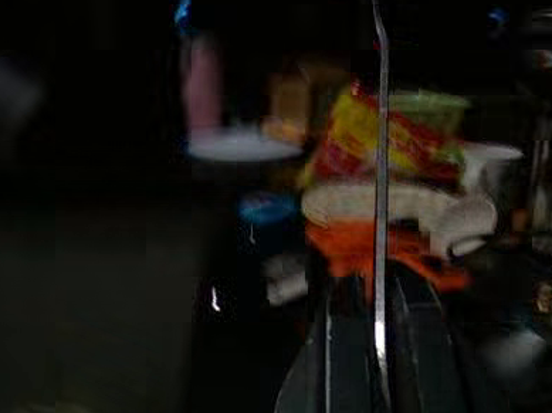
[request] how about the point at [358, 202], is it farther than 1100mm from the camera
[reply] no
[request] depth of the point at [203, 307]
[reply] 467mm
[request] Is the point at [376, 406] out past 32mm from the camera?
[reply] yes
[request] How far is the point at [548, 156] from me, looking through this camera?
[reply] 500mm
[request] Which one is less deep in the scene, the point at [534, 220] or the point at [473, 169]?
[reply] the point at [534, 220]
[request] what is distance of the point at [389, 344] to the camera
[reply] 86mm
